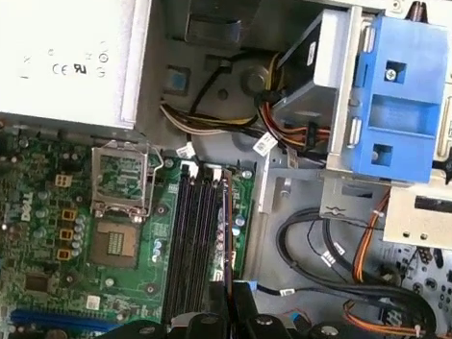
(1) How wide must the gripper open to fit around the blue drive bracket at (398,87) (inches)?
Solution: 1.8 inches
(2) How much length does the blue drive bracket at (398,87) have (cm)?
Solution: 8.2 centimeters
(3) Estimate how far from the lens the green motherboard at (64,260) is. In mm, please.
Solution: 350 millimeters
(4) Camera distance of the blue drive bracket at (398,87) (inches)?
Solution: 7.7 inches
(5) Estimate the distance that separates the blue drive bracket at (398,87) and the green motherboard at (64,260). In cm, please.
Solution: 30.0 centimeters
